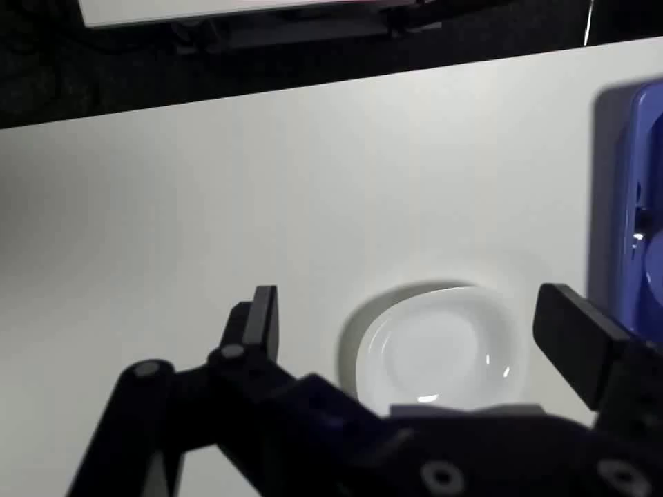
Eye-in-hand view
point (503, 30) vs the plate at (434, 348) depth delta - 75.3 centimeters
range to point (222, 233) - 49.9 centimeters
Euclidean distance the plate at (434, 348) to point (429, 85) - 30.9 centimeters
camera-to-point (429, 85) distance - 48.8 centimeters
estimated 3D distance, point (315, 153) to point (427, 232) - 15.7 centimeters
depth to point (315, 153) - 49.0 centimeters
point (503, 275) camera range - 57.7 centimeters
